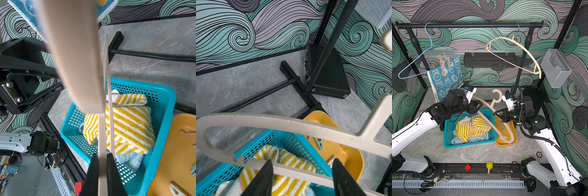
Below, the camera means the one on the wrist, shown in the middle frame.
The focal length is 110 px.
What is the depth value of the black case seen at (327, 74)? 53.0 centimetres
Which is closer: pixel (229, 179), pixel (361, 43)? Pixel (229, 179)
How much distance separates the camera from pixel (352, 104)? 55.6 centimetres
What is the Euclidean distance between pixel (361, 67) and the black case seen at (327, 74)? 23.2 centimetres
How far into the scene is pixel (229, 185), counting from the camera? 27.2 centimetres
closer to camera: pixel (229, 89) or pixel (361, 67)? Pixel (229, 89)
